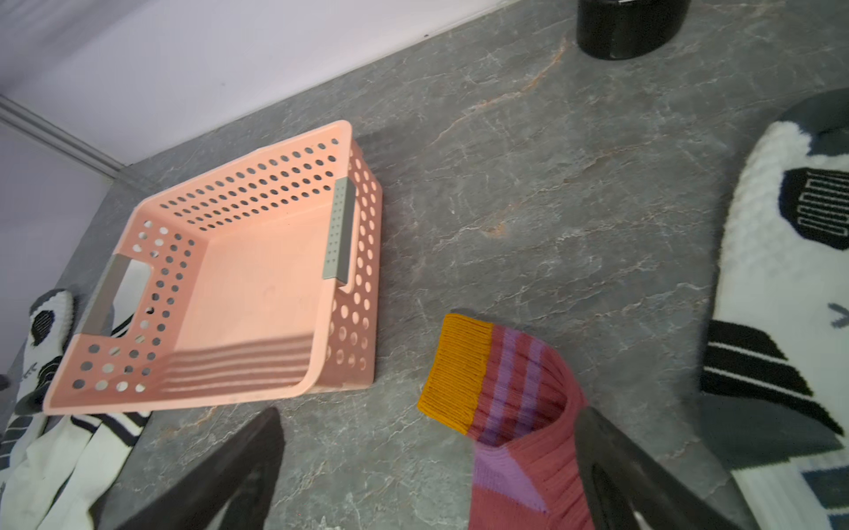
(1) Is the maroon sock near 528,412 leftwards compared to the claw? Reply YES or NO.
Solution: NO.
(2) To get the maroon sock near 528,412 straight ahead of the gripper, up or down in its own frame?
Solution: down
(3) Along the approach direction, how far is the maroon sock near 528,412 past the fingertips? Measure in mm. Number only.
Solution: 69
